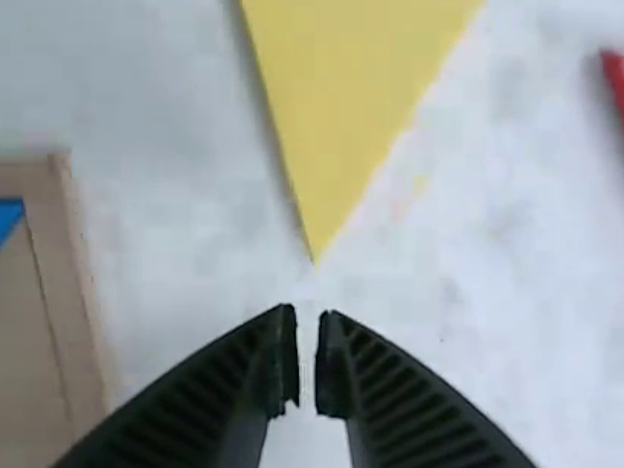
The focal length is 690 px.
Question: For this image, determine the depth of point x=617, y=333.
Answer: 17.4 cm

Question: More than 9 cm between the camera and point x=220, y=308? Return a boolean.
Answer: True

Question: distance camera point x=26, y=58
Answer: 16.0 cm

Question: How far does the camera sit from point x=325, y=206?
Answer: 16.7 cm

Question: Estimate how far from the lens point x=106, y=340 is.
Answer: 18.7 cm

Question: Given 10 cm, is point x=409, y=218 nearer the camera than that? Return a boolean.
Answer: False

